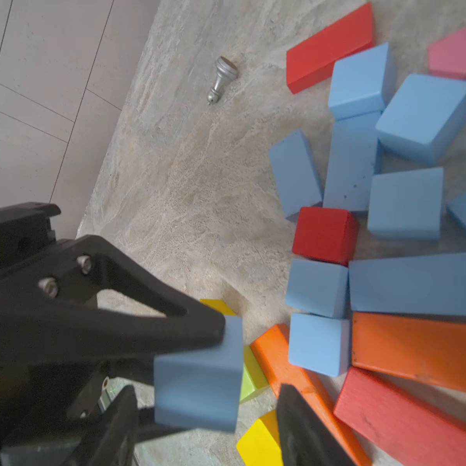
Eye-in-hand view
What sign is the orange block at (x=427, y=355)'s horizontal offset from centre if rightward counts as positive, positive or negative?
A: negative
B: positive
B
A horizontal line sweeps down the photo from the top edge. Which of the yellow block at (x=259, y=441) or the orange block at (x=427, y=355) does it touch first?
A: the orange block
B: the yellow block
A
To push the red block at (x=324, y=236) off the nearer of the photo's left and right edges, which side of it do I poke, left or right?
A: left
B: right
A
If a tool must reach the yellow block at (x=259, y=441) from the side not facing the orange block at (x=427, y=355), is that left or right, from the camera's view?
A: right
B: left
B
